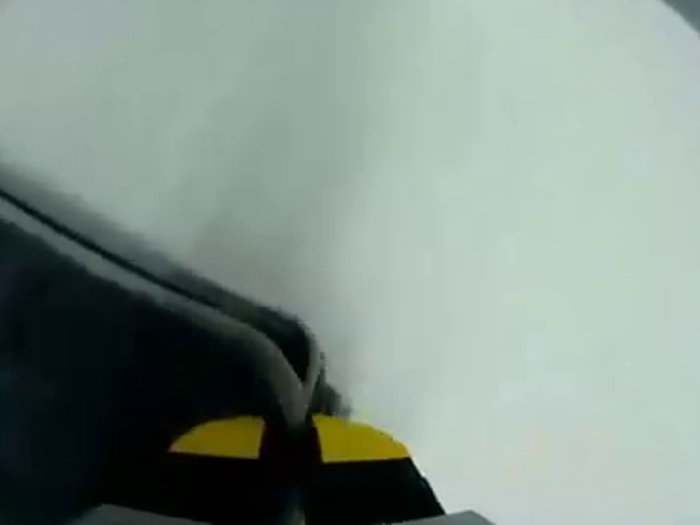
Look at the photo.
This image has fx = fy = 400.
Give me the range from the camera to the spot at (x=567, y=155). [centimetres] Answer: About 18.3 cm.
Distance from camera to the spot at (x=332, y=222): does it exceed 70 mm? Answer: Yep
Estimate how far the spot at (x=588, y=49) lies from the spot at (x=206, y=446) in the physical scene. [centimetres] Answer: They're about 28.9 cm apart.
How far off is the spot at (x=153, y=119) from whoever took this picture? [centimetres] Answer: 16.0 cm from the camera.
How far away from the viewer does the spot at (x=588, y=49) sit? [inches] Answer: The camera is 7.9 in from the spot at (x=588, y=49).
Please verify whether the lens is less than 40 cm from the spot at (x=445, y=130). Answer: Yep
